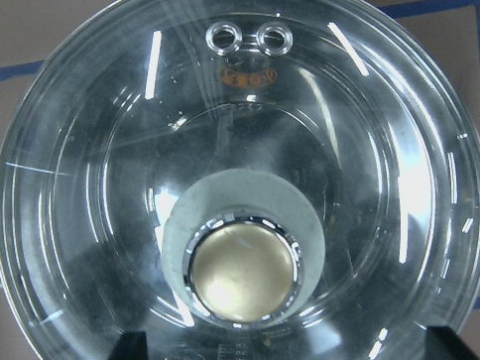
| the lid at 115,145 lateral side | Left |
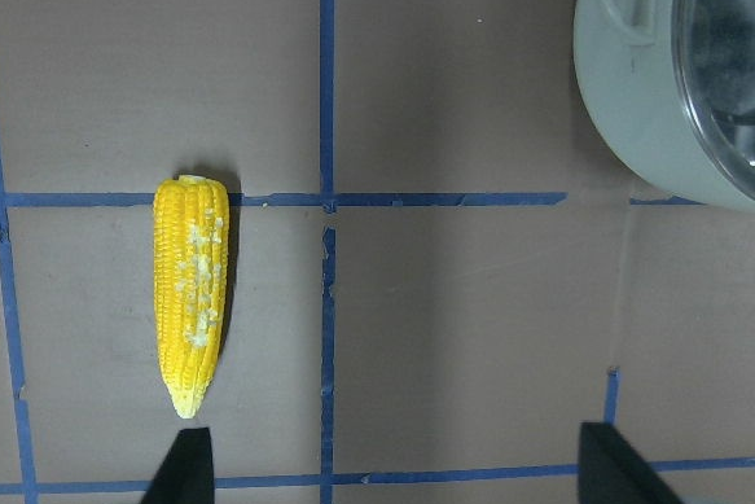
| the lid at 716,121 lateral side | Right |
